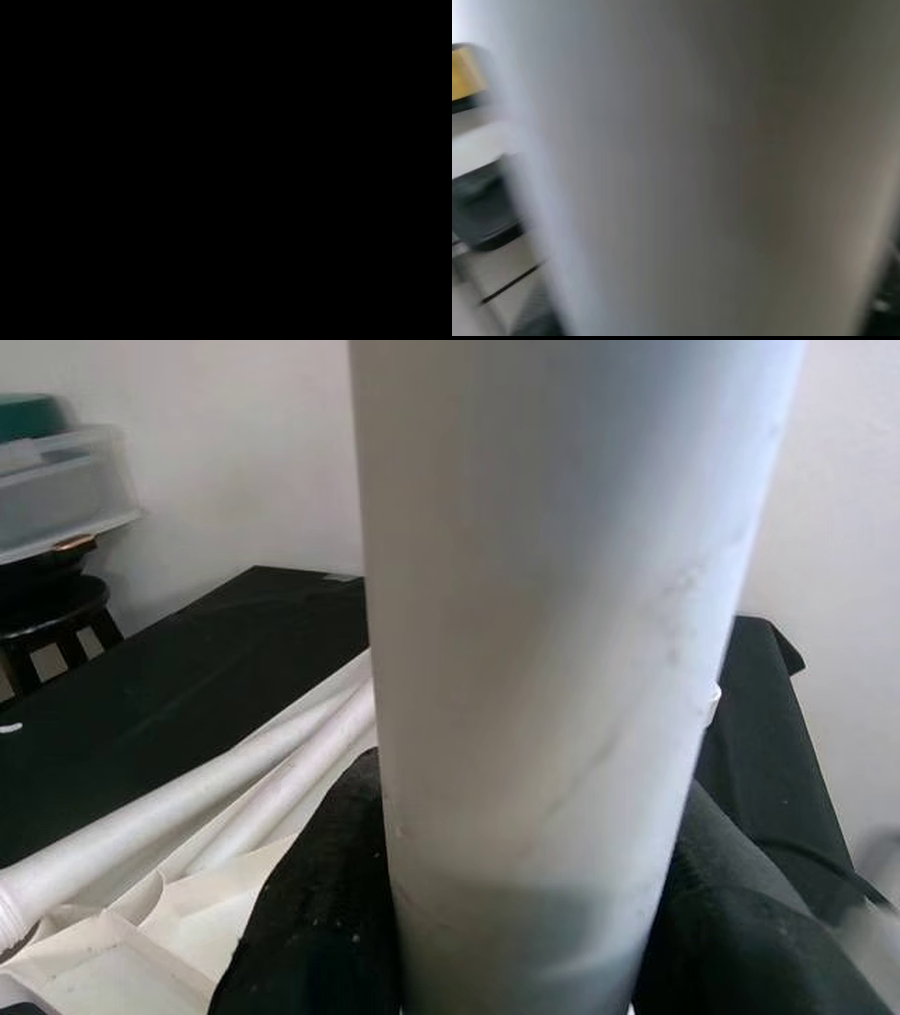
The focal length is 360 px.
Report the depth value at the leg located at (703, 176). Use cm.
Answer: approximately 4.5 cm
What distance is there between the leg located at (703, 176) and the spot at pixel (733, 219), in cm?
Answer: approximately 0.8 cm
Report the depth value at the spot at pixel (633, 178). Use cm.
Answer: approximately 4.6 cm
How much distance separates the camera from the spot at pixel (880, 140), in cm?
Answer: approximately 4.4 cm
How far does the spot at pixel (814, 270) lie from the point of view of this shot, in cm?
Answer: approximately 5.0 cm
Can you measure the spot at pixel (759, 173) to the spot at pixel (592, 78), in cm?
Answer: approximately 2.3 cm
